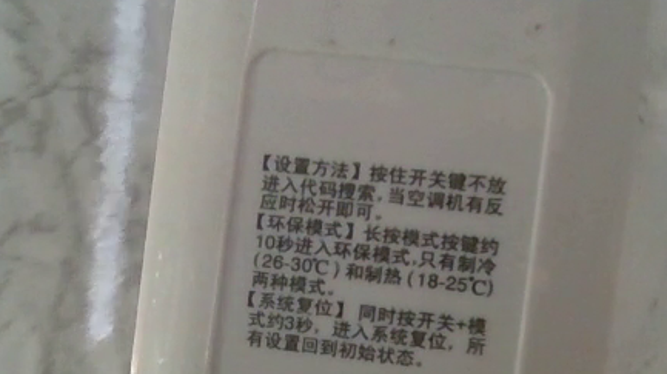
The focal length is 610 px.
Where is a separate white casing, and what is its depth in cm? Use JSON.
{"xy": [432, 20], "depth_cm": 6.4}
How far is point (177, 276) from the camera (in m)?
0.07
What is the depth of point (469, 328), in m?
0.06
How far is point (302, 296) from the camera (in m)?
0.07
